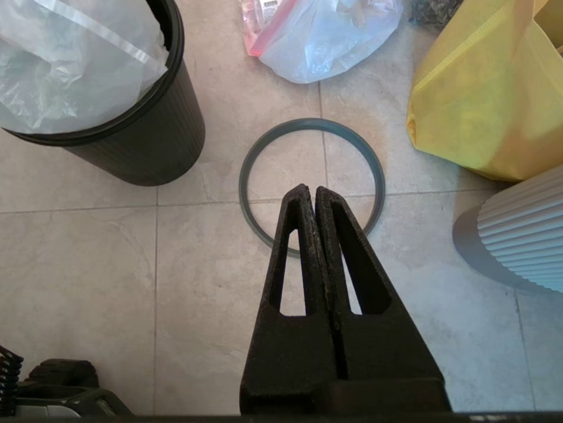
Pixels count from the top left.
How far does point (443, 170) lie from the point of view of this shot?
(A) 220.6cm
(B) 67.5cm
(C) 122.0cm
(B)
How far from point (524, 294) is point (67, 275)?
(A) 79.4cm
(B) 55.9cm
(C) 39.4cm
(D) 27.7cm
(A)
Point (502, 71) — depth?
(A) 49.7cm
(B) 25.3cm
(A)
